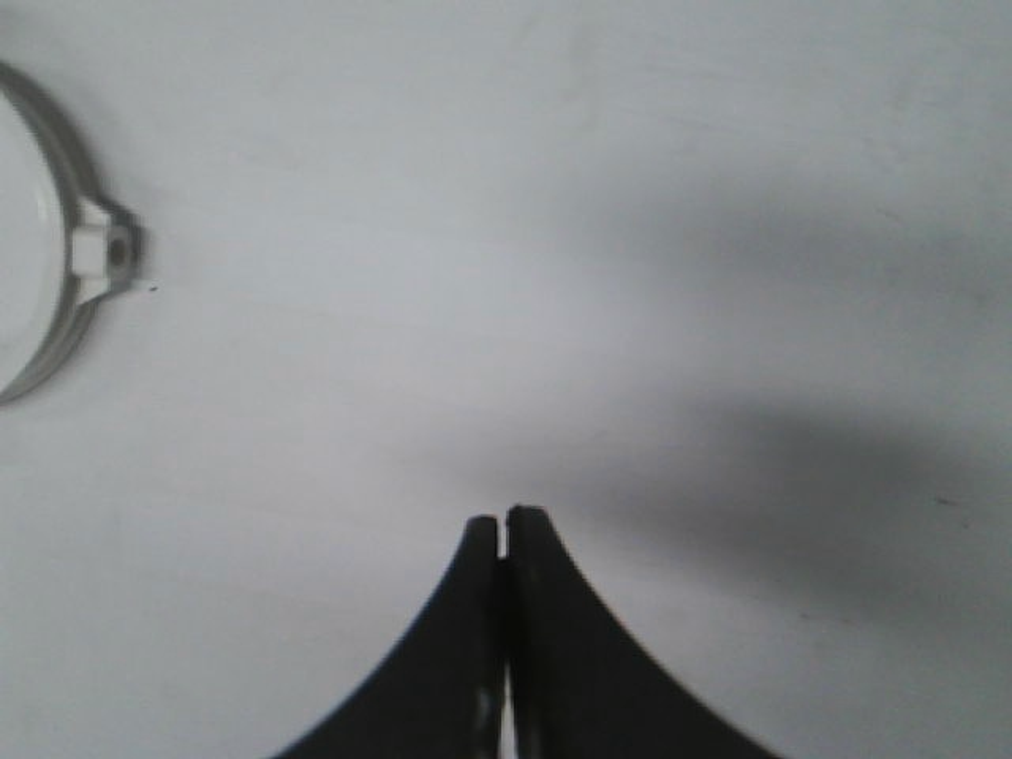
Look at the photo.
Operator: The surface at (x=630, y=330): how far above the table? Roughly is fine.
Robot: 0 cm
